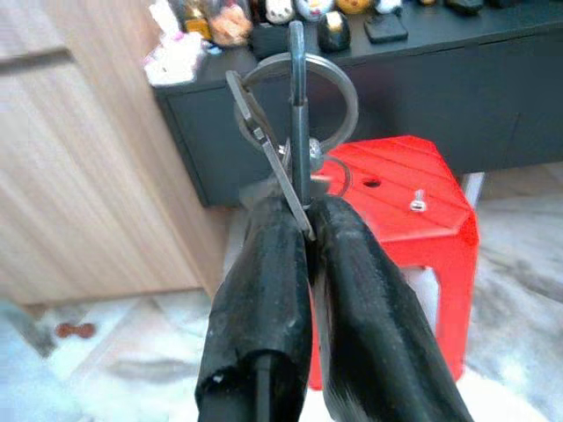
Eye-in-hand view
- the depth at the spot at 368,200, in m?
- ~0.535 m
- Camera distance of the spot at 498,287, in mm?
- ~872 mm
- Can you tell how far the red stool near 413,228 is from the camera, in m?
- ~0.482 m
